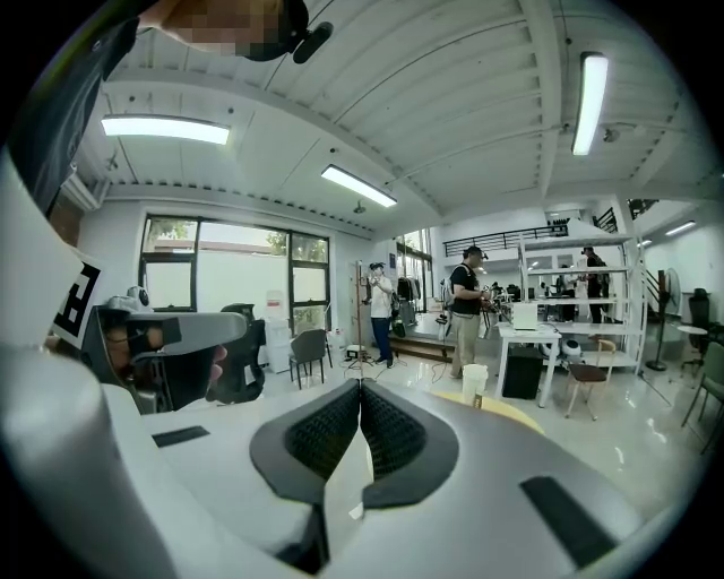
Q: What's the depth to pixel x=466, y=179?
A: 2.10 meters
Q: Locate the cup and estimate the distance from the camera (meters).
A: x=476, y=382, 0.49 meters
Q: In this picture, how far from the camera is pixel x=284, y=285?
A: 3.17 meters
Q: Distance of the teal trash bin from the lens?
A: not found
